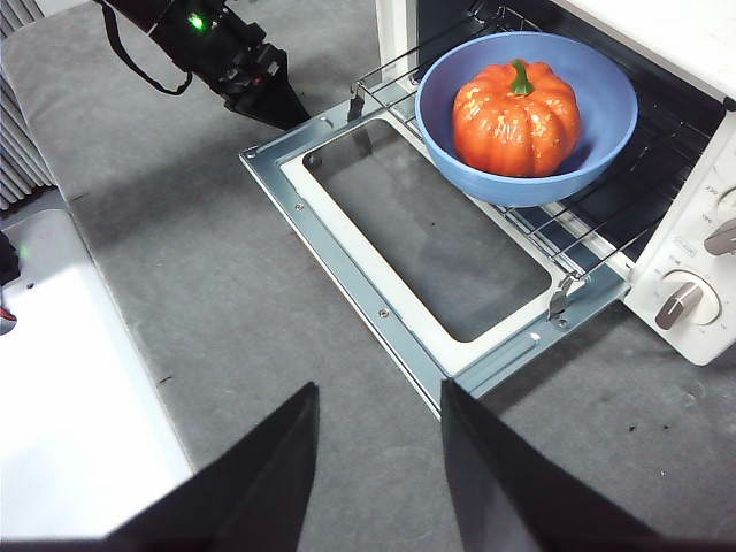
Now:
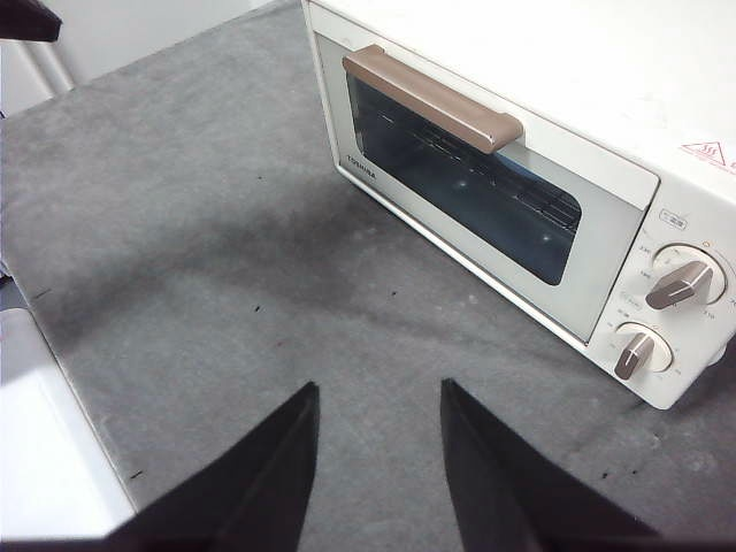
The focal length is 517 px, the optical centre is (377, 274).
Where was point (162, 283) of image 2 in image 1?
[199, 196]
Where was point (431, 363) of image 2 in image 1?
[465, 299]
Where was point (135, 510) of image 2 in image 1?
[165, 415]
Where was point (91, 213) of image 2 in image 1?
[131, 120]
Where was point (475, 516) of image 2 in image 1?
on the gripper
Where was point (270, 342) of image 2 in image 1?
[304, 264]
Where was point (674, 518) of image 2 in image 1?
[700, 476]
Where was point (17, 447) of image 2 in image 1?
[53, 343]
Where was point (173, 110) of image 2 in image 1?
hidden
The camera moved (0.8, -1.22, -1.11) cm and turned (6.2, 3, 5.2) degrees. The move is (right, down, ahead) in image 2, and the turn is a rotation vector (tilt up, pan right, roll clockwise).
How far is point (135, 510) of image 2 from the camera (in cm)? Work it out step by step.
Match in image 1: (165, 415)
Lens distortion: small
Corrected for the turn = (165, 415) rotated by (-6.2, -3, -5.2) degrees = (141, 503)
Disparity in y = 503 - 510 = -7 px, too small to triangulate
Depth: about 36.7 cm
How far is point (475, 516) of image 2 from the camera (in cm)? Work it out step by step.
Match in image 1: it moves with the camera, so can't triangulate
Depth: about 9.4 cm
